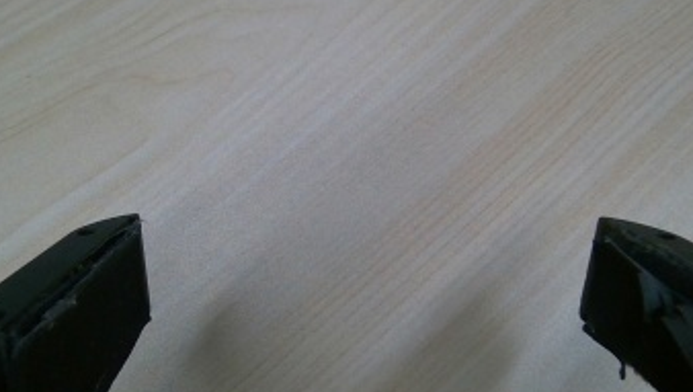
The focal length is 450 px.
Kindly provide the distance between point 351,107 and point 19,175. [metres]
0.100

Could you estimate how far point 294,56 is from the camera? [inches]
5.7

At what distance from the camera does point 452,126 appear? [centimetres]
13.7

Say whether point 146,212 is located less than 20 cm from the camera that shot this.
yes

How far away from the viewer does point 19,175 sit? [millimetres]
125

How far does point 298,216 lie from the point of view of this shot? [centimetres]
12.5

